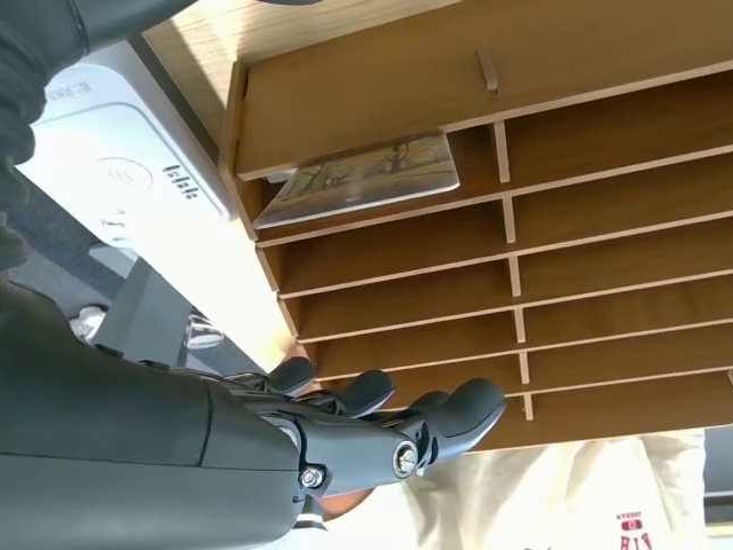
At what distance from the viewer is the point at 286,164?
175 mm

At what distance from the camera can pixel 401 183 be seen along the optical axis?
0.426 ft

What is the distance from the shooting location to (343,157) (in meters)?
0.171

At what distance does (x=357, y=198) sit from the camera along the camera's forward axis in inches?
5.05

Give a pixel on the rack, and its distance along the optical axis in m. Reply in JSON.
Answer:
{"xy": [362, 177], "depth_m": 0.145}

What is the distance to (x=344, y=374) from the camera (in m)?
0.231

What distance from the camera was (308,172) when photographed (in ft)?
0.547

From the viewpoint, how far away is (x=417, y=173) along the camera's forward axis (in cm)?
13.4

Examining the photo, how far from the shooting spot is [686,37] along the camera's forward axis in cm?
16.1
